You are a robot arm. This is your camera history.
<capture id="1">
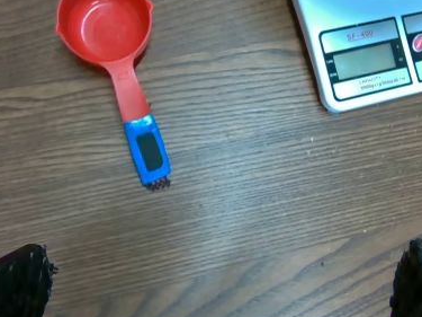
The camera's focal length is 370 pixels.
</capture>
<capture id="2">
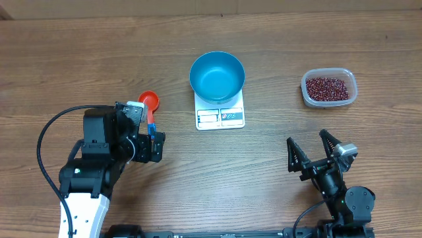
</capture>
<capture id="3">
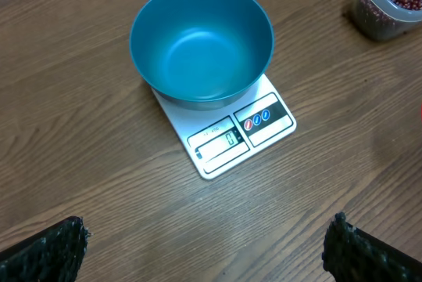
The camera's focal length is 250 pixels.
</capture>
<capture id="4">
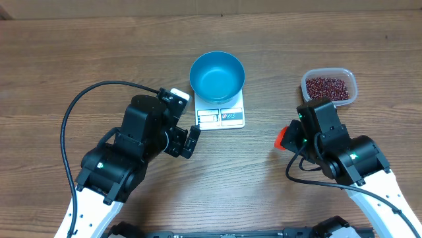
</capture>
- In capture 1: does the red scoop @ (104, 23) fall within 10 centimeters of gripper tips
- no
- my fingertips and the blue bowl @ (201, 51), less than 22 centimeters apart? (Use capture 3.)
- no
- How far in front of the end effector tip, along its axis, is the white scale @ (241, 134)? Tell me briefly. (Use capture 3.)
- 24.4 centimeters forward.
